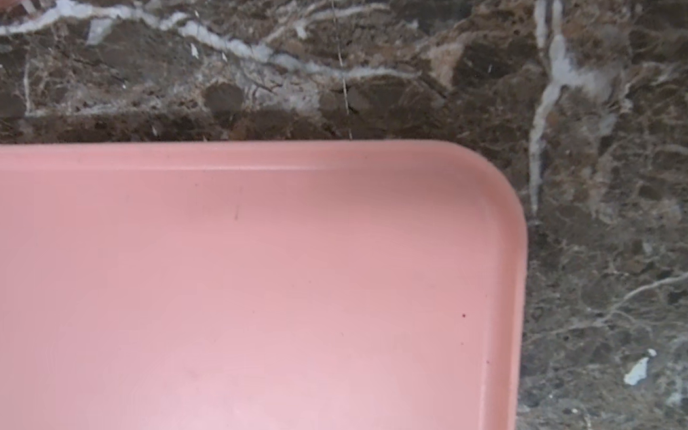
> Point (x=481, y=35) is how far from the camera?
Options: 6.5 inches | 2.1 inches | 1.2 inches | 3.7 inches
6.5 inches
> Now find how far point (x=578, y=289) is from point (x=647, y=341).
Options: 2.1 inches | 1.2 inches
1.2 inches
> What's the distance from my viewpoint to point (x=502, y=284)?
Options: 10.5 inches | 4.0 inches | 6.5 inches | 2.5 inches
6.5 inches
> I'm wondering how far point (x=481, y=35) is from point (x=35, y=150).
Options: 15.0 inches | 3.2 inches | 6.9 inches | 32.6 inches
6.9 inches
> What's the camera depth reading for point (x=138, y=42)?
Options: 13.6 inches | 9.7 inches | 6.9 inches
6.9 inches
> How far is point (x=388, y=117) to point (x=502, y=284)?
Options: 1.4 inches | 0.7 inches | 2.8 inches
2.8 inches
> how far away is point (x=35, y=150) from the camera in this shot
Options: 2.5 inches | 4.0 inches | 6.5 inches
6.5 inches
